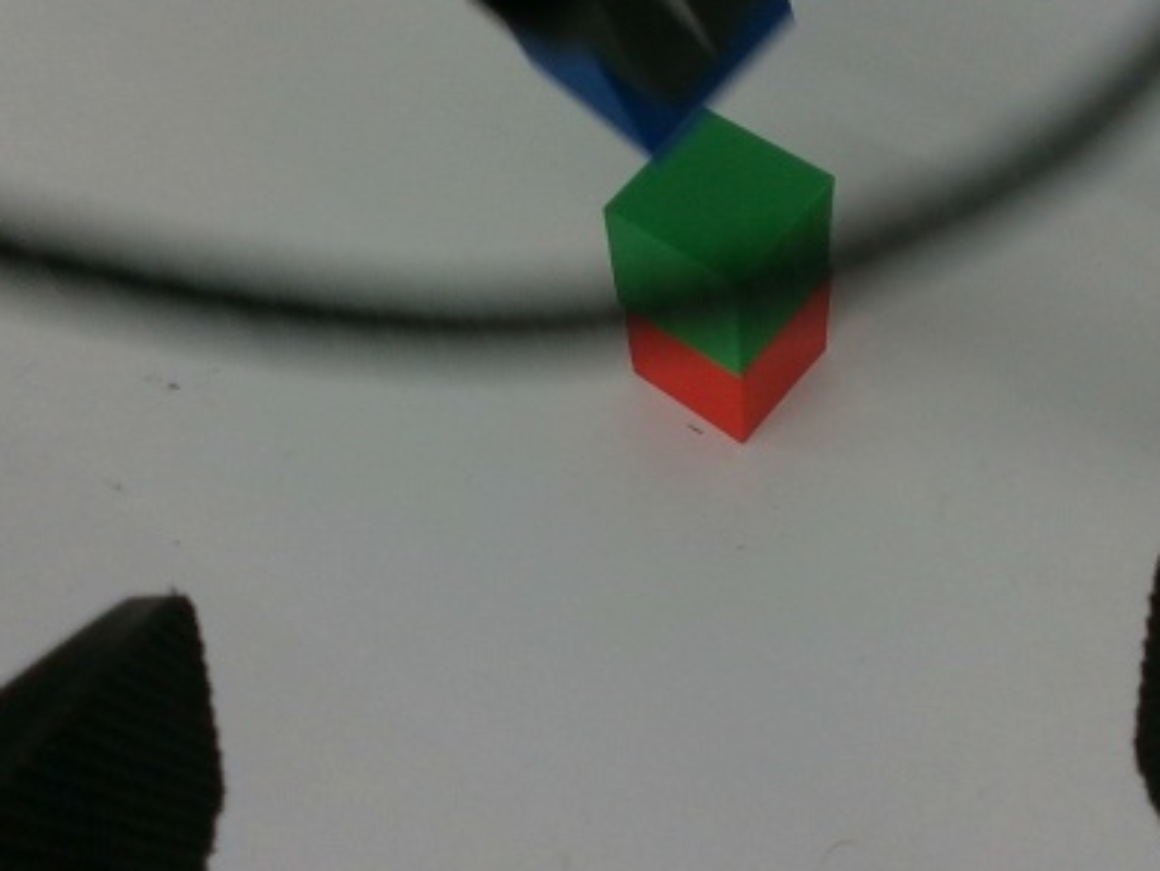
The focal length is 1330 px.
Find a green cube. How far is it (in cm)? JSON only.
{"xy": [718, 219], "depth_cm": 38.7}
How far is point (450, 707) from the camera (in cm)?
41.3
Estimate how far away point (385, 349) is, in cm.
47.9
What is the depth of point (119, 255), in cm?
51.0
